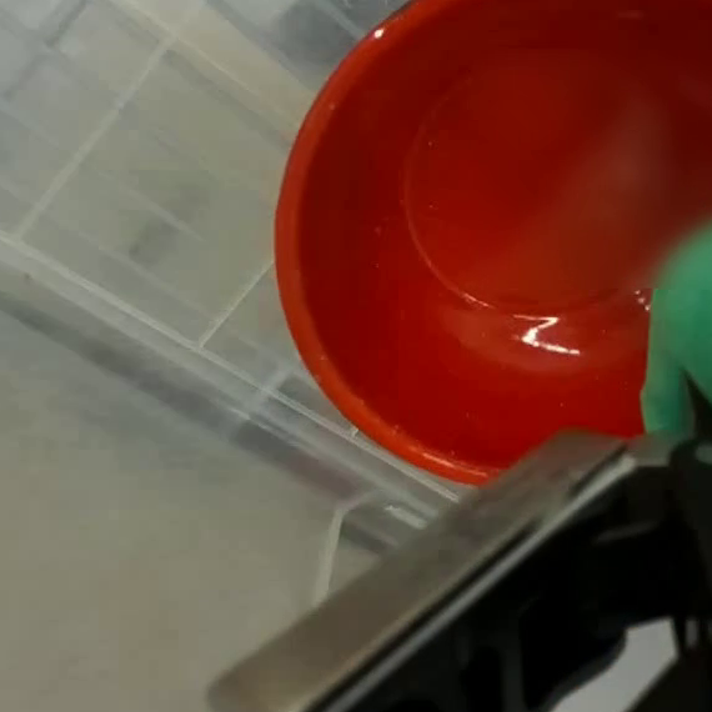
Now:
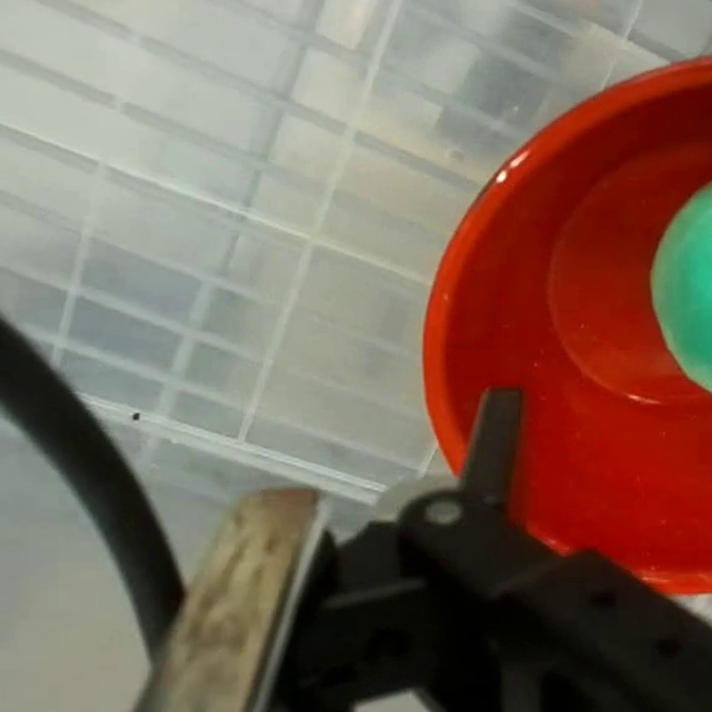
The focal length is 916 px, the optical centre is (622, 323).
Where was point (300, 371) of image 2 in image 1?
[112, 176]
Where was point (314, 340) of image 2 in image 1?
[138, 145]
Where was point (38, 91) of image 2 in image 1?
out of view
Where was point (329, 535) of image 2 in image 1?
on the gripper
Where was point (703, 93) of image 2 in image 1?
out of view
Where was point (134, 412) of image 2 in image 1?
out of view
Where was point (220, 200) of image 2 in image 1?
out of view
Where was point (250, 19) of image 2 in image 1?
out of view
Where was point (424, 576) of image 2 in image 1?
on the gripper
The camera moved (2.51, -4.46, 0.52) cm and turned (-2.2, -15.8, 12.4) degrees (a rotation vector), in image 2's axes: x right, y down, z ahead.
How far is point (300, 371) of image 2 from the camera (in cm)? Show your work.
Match in image 1: (112, 176)
Lens distortion: small
Corrected for the turn = (112, 176) rotated by (2.2, 15.8, -12.4) degrees = (382, 234)
Shift in y = 234 - 371 = -137 px
Pixels from centre = 234 - 323 = -89 px
Depth = (focal length * move down - pixels from centre * move ahead) / shift = (916 * (-4.46) - (-89) * 0.52) / (-137) = (-4085.36 - (-46.28)) / (-137) = -4039.08 / (-137) = 29.5 cm
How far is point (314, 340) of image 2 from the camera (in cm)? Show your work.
Match in image 1: (138, 145)
Lens distortion: small
Corrected for the turn = (138, 145) rotated by (2.2, 15.8, -12.4) degrees = (396, 201)
Shift in y = 201 - 340 = -139 px
Pixels from centre = 201 - 323 = -122 px
Depth = (focal length * move down - pixels from centre * move ahead) / shift = (916 * (-4.46) - (-122) * 0.52) / (-139) = (-4085.36 - (-63.44)) / (-139) = -4021.92 / (-139) = 28.9 cm
